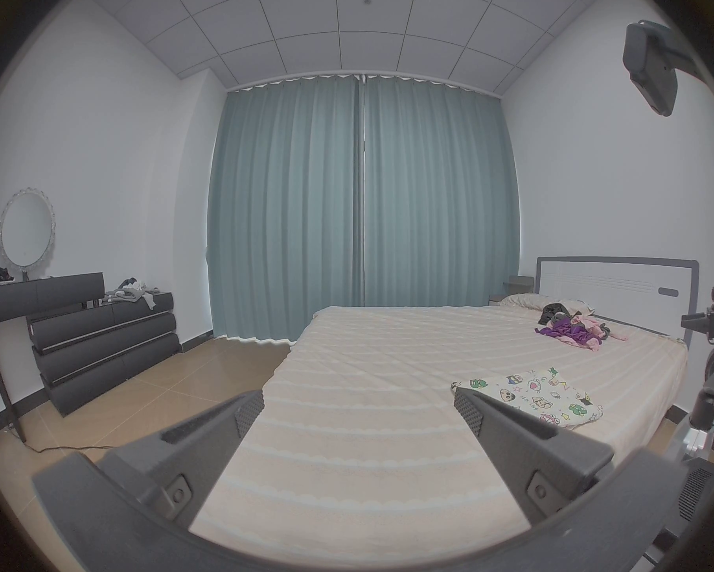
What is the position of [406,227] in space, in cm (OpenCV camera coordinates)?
(44.8, -52.8, 178.7)

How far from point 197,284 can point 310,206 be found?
4.321 feet

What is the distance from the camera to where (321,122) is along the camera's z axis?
1693 millimetres

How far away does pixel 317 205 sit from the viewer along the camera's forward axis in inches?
69.64

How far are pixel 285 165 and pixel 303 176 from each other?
0.229m

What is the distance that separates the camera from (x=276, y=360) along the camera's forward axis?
151.5cm

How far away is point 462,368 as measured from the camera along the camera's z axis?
0.566 meters

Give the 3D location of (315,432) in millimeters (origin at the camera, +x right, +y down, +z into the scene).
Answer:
(-81, 281, 335)

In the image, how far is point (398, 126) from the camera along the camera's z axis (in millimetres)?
1702

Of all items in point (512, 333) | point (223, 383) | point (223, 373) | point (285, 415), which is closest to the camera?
point (285, 415)

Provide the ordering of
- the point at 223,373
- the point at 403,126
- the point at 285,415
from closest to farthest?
the point at 285,415 → the point at 223,373 → the point at 403,126

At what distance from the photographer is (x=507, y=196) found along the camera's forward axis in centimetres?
177.5

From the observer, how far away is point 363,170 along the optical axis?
1.741 m

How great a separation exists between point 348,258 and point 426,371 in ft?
4.482

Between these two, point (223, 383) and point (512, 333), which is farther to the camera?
point (223, 383)

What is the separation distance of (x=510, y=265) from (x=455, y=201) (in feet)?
3.038

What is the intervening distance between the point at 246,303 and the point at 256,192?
1079 mm

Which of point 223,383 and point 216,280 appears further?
point 216,280

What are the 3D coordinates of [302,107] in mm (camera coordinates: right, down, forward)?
(-559, -1847, 1676)

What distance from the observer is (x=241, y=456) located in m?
0.250

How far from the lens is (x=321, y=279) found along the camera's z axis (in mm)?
1825

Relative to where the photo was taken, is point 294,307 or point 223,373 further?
point 294,307

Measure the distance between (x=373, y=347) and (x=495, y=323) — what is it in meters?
0.787
